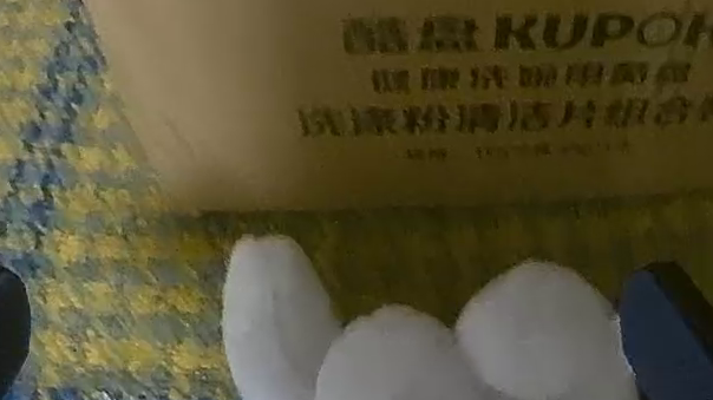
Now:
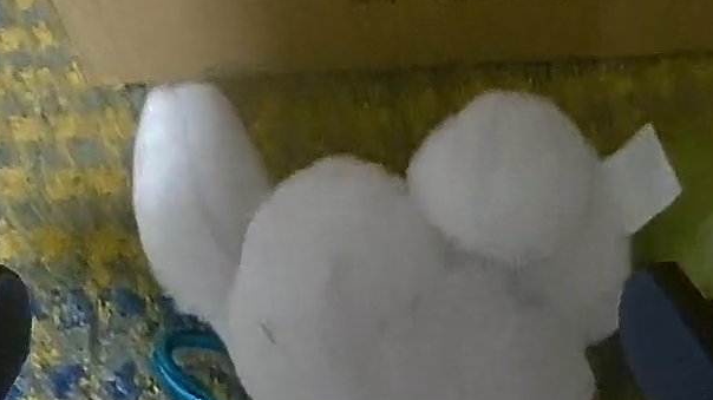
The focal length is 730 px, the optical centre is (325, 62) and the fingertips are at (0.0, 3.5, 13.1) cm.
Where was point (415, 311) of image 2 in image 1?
out of view
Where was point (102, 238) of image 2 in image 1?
[183, 352]
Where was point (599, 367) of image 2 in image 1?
out of view
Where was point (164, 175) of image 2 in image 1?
[252, 316]
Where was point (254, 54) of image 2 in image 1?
[320, 195]
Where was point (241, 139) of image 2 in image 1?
[315, 286]
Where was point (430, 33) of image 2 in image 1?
[473, 180]
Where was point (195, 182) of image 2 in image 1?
[278, 324]
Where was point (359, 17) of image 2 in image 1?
[413, 168]
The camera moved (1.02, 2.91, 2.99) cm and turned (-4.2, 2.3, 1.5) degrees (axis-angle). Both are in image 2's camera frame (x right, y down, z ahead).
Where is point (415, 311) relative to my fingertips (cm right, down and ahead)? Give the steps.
Match in image 1: out of view, so can't triangulate
Depth by eye ~ 12.2 cm
Right of the camera ~ 1.6 cm
Down from the camera ~ 4.4 cm
From the fingertips = (right, down, depth) - fingertips = (1.6, 4.4, 12.2) - (0.0, 3.5, 13.1) = (1.6, 0.9, -0.9) cm
Between the fingers? yes
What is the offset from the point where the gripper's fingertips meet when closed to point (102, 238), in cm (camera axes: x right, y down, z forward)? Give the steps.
Match in image 1: (183, 352)
Lens distortion: significant, but it mostly cancels in the depth
Without the rotation = (183, 352) rotated by (4.2, -2.3, -1.5) degrees = (163, 298)
Disparity in x = 163 - 102 = 61 px
Pixels from centre = 163 - 325 = -162 px
Depth = (focal length * move right - pixels from centre * move ahead) / disparity = (730 * 1.02 - (-162) * 2.99) / 61 = (744.6 - (-484.38)) / 61 = 1228.98 / 61 = 20.1 cm
Right of the camera ~ -6.5 cm
Down from the camera ~ 5.2 cm
From the fingertips = (right, down, depth) - fingertips = (-6.5, 5.2, 20.1) - (0.0, 3.5, 13.1) = (-6.5, 1.7, 7.0) cm
Between the fingers? no
